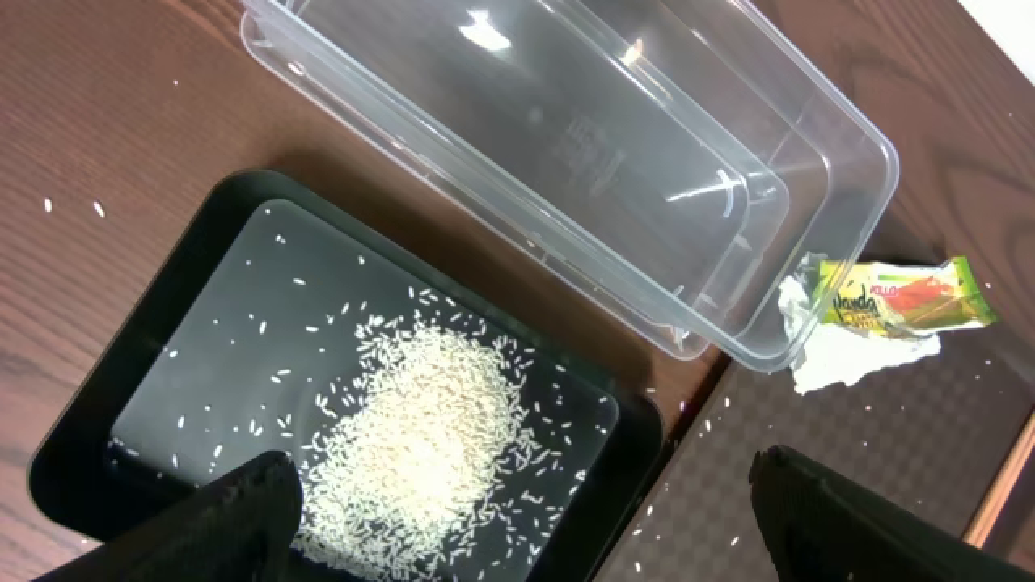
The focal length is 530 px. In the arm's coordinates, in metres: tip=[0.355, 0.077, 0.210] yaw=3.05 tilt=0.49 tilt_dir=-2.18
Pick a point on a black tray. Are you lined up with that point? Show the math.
Black tray: pixel (105, 479)
Going straight down, the gripper lands at: (422, 337)
Error right in the image ≈ -0.158 m
Error up in the image ≈ -0.071 m
Image right, in the arm's axes = (cos(yaw), sin(yaw)) = (cos(3.05), sin(3.05)) = (-0.996, 0.091)
Image up, in the arm's axes = (-sin(yaw), cos(yaw)) = (-0.091, -0.996)
Move = error right × image right + error up × image up = -0.158 × (-0.996, 0.091) + (-0.071) × (-0.091, -0.996) = (0.164, 0.056) m
Target = tip + move = (0.355, 0.077) + (0.164, 0.056) = (0.519, 0.133) m
Length of the move = √(0.164² + 0.056²) = 0.173 m
Lined up (within 0.02 m)? 0.173 ≥ 0.02, so no
